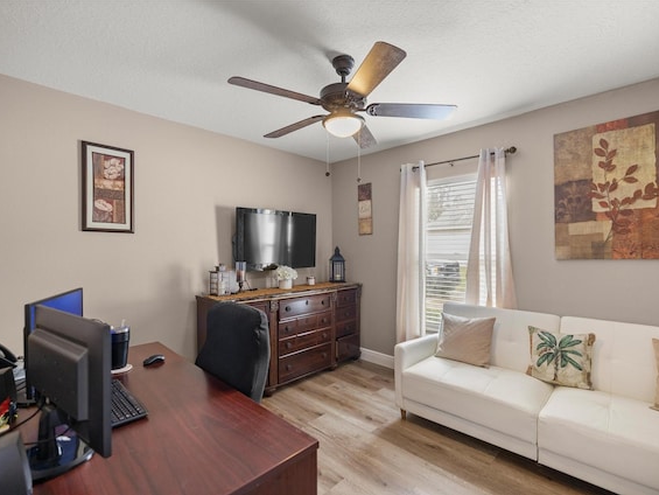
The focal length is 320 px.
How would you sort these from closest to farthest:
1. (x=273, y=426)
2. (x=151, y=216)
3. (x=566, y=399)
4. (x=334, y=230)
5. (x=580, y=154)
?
(x=273, y=426), (x=566, y=399), (x=580, y=154), (x=151, y=216), (x=334, y=230)

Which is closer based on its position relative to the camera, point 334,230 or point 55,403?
point 55,403

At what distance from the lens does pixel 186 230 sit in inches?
124

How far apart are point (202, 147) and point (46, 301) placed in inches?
90.6

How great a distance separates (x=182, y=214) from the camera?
10.3 ft

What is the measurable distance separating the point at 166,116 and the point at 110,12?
1.32 metres

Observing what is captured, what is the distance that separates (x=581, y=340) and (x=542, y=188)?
49.0 inches

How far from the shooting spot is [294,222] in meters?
3.84

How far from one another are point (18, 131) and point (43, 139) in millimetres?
133

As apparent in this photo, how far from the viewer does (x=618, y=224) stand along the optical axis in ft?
7.55

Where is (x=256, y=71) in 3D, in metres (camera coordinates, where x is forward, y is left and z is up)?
(2.21, 0.49, 1.18)

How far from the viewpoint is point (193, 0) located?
1.59 meters

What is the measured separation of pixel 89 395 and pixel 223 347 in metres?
0.87

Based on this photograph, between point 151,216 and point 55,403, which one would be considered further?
point 151,216

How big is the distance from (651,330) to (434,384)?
1.44m

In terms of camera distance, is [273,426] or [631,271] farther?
[631,271]

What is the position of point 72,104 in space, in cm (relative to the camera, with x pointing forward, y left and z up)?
(256, 194, 108)

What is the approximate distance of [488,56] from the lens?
6.51 ft

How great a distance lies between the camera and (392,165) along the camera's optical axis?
3.77 metres

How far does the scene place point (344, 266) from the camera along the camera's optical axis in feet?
13.9

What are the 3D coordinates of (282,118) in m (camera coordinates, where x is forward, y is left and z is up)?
(2.97, 0.42, 1.17)

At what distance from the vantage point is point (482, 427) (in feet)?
6.94

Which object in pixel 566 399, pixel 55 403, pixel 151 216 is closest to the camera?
pixel 55 403
